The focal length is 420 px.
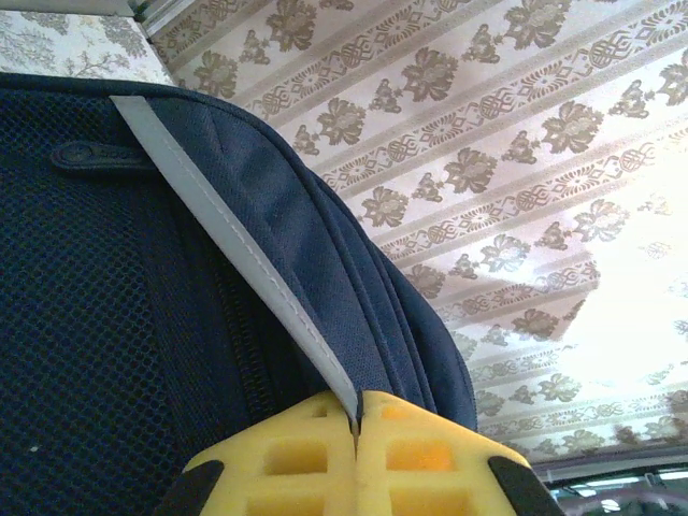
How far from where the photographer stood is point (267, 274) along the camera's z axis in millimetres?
92

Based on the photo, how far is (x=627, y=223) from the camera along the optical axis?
0.575 m

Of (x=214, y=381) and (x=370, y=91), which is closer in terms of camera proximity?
(x=214, y=381)

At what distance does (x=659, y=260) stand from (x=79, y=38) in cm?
77.7

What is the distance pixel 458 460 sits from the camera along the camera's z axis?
63 millimetres

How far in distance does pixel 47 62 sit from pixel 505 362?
2.455 feet

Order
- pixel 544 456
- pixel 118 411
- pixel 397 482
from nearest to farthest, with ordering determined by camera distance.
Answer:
1. pixel 397 482
2. pixel 118 411
3. pixel 544 456

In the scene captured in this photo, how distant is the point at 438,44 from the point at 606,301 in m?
0.452

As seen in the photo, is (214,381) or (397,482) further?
(214,381)

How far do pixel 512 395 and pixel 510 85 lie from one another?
53.0 centimetres

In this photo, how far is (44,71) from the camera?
38.4 cm

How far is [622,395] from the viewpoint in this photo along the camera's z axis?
0.707m

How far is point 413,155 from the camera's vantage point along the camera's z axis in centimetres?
59.6

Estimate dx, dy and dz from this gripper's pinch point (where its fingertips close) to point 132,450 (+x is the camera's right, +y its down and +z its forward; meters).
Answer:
(-0.050, 0.009, 0.000)

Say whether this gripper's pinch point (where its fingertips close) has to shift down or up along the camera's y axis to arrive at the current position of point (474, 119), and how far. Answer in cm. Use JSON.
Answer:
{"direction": "up", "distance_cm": 21.9}

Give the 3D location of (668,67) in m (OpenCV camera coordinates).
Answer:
(0.374, -0.224, 0.484)

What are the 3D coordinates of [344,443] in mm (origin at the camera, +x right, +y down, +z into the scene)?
(-1, 30, 68)

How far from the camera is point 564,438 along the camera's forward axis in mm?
780

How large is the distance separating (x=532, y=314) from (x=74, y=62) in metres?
0.690

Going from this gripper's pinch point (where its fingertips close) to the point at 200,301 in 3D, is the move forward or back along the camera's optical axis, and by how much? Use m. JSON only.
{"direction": "forward", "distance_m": 0.022}

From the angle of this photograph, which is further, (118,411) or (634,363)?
(634,363)

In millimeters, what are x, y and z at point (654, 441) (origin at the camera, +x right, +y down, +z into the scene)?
(546, 325, 739)

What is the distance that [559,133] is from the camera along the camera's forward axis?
54.2 cm

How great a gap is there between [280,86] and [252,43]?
2.61 inches

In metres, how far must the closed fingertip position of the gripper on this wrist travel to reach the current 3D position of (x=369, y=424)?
0.021

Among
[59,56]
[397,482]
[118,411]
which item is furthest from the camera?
[59,56]

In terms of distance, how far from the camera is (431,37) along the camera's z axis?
0.522m
